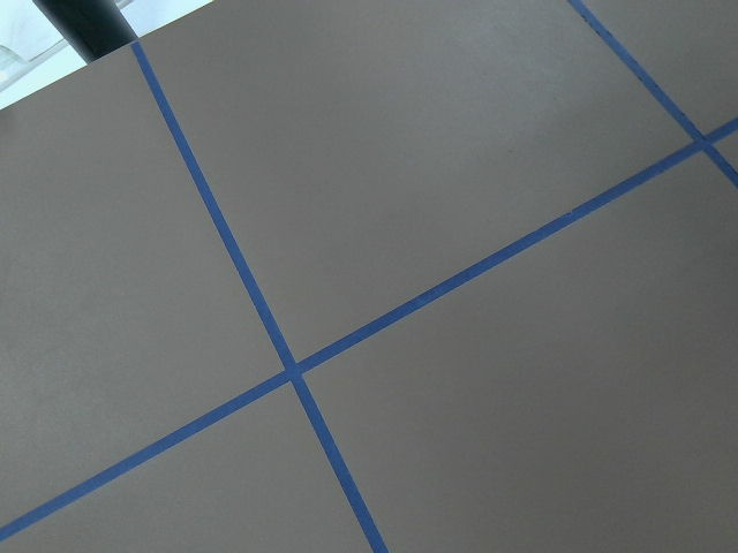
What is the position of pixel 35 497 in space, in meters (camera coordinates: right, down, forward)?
(-0.269, 0.175, 0.428)

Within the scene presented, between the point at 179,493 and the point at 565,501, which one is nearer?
the point at 565,501

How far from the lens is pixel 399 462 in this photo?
409 millimetres

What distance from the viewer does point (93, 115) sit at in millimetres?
537

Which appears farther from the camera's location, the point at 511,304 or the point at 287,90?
the point at 287,90

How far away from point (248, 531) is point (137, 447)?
11.4cm

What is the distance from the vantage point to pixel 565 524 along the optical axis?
38.5 centimetres

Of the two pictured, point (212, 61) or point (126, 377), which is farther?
point (212, 61)

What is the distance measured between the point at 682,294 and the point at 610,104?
182mm

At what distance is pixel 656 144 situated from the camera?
466 mm

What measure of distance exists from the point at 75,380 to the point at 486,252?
1.195 feet

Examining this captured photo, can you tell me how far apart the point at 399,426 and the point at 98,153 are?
0.39 m

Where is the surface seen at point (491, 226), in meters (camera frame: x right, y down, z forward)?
(0.104, -0.046, 0.458)

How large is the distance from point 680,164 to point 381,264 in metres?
0.27

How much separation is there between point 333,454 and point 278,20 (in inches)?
16.89

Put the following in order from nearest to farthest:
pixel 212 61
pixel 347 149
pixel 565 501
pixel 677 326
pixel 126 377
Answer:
pixel 565 501, pixel 677 326, pixel 126 377, pixel 347 149, pixel 212 61

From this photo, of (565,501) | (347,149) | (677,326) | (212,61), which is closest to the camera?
(565,501)

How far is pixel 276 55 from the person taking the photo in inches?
21.12

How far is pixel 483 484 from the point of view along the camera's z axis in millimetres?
398

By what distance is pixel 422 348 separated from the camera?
43.3 centimetres

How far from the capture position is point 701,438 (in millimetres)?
392

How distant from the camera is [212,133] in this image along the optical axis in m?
0.52

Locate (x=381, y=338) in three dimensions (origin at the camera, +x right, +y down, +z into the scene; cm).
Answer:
(1.0, 4.8, 43.9)
